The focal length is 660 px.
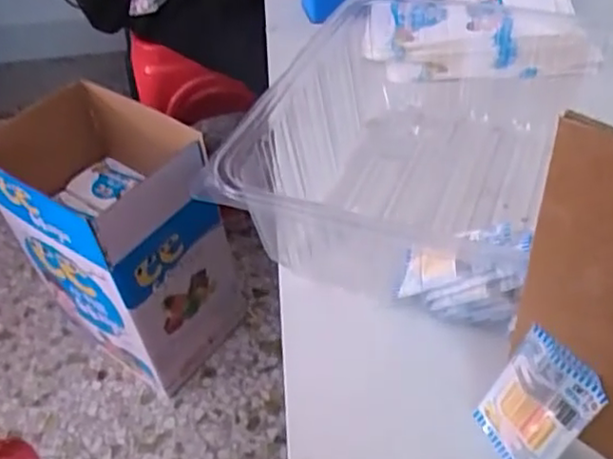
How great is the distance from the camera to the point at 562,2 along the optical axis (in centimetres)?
79.4

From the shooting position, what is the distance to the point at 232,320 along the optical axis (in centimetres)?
132.5

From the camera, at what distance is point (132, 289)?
3.426ft

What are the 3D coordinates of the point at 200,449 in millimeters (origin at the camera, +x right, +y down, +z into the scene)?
(-178, 374, 1172)

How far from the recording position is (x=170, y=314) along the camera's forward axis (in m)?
1.118

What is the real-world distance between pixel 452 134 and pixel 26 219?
2.249ft

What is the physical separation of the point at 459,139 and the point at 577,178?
1.251 feet

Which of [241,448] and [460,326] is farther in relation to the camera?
[241,448]

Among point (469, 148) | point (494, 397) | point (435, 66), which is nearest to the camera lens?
point (494, 397)

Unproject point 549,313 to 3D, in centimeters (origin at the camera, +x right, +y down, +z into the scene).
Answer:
(15.2, 5.2, 40.3)

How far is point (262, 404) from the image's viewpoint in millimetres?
1220

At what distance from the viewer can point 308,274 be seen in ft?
1.893

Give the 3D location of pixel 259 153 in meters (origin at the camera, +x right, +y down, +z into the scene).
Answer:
(-0.036, -0.061, 0.526)

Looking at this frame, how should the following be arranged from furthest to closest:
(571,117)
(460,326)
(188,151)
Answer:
1. (188,151)
2. (460,326)
3. (571,117)

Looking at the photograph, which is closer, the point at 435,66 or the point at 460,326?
the point at 460,326

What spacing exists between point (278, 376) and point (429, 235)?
0.767 meters

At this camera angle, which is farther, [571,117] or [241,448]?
[241,448]

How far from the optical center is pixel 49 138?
121.7 centimetres

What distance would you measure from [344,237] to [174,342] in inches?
28.89

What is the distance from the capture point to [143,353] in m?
1.165

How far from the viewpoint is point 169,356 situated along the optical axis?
1.223 meters

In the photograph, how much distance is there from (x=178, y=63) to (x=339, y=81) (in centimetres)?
60.0

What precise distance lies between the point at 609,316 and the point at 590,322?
0.63 inches
